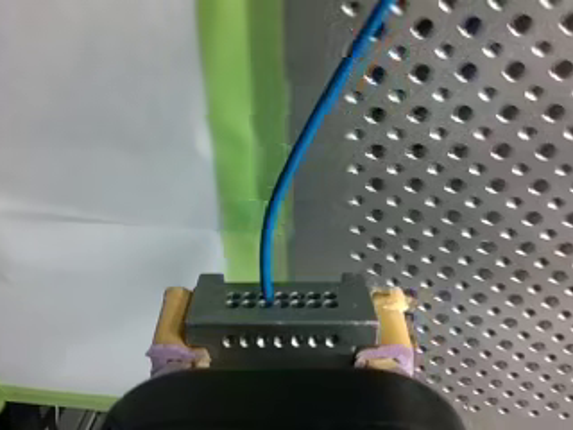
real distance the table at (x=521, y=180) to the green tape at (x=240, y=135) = 14.8 cm.
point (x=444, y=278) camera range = 32.4 cm.
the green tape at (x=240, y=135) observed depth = 29.2 cm.
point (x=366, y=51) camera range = 25.4 cm.
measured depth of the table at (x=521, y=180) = 28.1 cm.
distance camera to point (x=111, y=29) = 26.8 cm.
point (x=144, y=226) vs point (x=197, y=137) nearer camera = Point (x=197, y=137).
